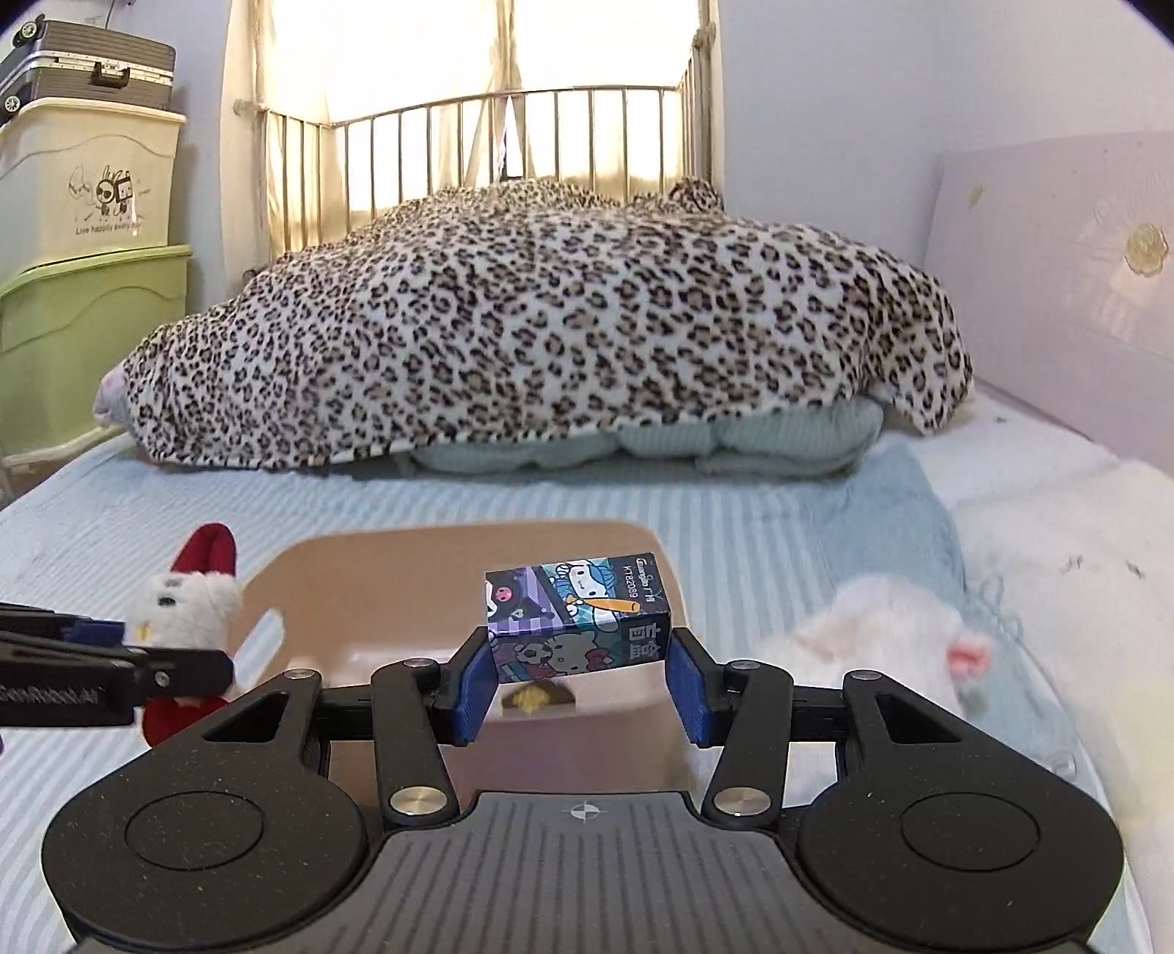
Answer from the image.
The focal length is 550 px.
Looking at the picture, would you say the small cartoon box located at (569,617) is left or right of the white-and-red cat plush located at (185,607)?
right
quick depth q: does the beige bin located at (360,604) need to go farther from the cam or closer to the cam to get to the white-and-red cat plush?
closer
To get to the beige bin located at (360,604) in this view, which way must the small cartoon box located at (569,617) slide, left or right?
left
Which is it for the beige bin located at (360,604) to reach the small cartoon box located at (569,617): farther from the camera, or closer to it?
closer
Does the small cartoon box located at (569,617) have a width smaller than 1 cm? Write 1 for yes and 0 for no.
0
